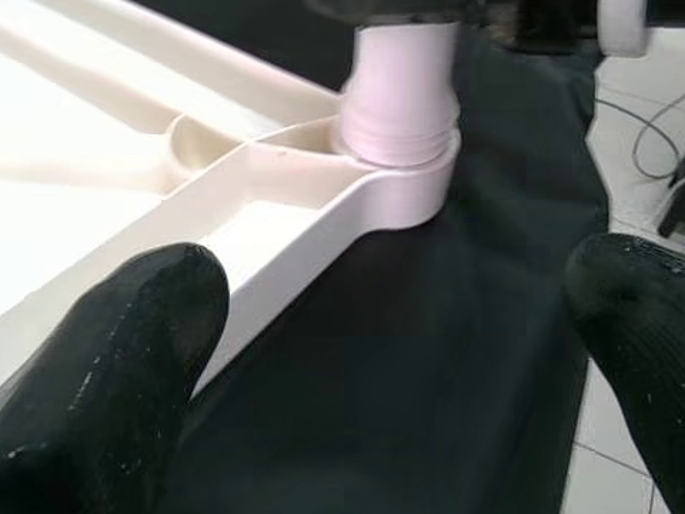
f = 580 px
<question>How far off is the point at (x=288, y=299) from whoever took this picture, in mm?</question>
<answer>217</answer>
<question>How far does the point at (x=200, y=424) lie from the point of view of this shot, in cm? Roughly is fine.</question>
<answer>19</answer>
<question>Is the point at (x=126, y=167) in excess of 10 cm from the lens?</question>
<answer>yes</answer>
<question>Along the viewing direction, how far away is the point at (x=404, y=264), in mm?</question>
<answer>236</answer>
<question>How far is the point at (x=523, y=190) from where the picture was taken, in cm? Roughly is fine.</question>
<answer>27</answer>
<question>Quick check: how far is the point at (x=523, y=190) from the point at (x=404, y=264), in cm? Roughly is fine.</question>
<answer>7</answer>
